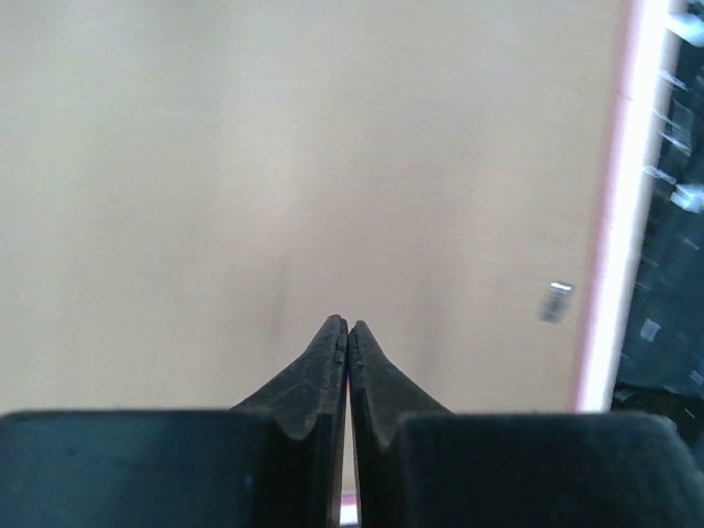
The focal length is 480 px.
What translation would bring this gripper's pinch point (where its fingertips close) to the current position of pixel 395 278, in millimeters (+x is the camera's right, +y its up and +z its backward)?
(24, 12, -94)

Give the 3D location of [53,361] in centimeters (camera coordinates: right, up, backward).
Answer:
(-15.9, -5.2, -25.1)

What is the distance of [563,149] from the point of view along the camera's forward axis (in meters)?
0.226

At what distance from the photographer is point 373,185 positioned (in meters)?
0.228

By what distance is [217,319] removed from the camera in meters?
0.244

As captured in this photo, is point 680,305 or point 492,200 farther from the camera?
point 680,305

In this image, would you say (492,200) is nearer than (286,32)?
No

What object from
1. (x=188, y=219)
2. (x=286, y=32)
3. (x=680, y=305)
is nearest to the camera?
(x=286, y=32)

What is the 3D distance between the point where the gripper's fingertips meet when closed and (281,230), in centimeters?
9.5

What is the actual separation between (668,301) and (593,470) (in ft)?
0.964

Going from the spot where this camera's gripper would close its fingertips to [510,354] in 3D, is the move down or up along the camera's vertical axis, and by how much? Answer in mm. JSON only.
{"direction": "down", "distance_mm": 31}

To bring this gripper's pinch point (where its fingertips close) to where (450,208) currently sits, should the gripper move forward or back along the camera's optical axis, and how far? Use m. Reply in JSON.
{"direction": "forward", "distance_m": 0.084}

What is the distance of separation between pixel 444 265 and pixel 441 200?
3.4 cm

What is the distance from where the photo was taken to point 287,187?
0.739 ft

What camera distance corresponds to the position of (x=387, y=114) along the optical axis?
0.717ft

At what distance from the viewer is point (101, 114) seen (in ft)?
0.697

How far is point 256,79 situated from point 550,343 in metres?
0.203

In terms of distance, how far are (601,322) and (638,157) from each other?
87 mm

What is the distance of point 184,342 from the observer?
24.8 cm

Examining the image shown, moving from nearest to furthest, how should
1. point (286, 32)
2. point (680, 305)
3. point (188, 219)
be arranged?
point (286, 32) → point (188, 219) → point (680, 305)

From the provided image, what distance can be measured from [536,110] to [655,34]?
0.062 m

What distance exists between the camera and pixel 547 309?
0.829 ft

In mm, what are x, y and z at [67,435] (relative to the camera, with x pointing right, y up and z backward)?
(-19, -12, -32)

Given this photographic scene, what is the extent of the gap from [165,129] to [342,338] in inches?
5.82

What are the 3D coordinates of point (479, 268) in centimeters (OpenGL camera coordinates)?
(6.5, -0.3, -24.4)

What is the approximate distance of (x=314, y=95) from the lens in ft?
0.703

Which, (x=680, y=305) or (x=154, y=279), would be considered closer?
(x=154, y=279)
